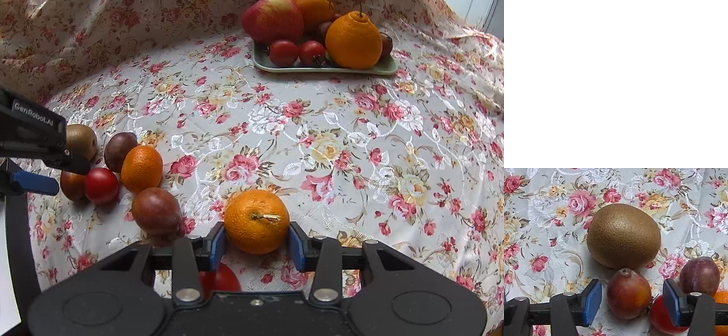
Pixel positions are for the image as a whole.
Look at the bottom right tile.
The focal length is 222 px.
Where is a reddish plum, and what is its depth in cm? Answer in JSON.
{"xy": [629, 293], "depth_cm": 14.9}
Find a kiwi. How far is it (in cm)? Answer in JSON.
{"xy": [623, 235], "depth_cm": 15.1}
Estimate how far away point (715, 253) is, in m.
0.198
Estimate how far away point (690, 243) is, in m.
0.197
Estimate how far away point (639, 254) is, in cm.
15.7
